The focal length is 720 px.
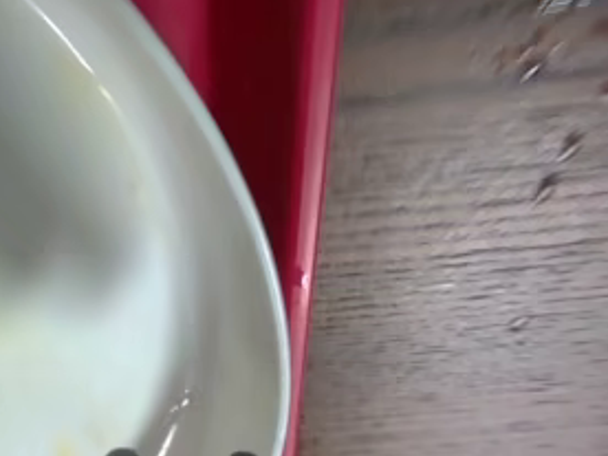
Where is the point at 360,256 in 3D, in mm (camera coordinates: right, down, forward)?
(9, 5, 122)

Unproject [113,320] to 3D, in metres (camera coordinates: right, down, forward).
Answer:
(-0.031, 0.015, 0.114)

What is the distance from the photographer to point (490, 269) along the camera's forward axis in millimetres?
128

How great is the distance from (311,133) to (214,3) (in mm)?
24

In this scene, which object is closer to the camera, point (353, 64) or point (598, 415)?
point (353, 64)

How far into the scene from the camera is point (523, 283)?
131 mm

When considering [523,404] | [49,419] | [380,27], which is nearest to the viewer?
[380,27]

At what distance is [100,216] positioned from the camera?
0.106m

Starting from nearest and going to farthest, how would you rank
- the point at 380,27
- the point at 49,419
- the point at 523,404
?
the point at 380,27 < the point at 49,419 < the point at 523,404

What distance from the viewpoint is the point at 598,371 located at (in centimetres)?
14.5

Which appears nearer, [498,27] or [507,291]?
[498,27]

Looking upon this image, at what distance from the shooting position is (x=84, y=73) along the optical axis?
9.5 centimetres

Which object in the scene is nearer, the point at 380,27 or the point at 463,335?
the point at 380,27

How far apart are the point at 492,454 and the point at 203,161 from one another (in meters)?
0.092

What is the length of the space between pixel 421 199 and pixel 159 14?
5.1 cm

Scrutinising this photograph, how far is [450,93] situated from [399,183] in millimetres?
16

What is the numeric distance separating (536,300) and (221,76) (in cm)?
7.0

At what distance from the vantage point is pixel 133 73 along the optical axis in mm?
95

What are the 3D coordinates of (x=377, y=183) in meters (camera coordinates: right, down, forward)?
(0.011, -0.007, 0.116)

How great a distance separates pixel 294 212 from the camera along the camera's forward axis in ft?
0.371

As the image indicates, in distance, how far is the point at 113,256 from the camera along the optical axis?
109mm

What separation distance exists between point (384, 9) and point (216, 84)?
25 mm

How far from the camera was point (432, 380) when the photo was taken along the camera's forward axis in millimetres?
140
